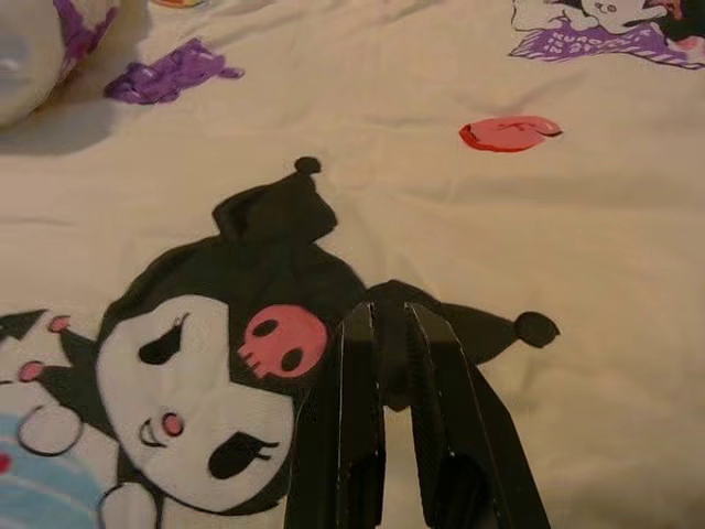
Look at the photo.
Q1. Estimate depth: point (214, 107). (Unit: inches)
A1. ~14.3 inches

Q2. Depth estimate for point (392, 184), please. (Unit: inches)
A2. ~11.2 inches

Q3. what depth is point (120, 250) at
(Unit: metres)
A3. ~0.253 metres

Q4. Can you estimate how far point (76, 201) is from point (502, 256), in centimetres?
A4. ~26.3 centimetres

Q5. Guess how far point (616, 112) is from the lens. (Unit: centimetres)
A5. ~31.5 centimetres

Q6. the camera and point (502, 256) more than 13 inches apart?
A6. No

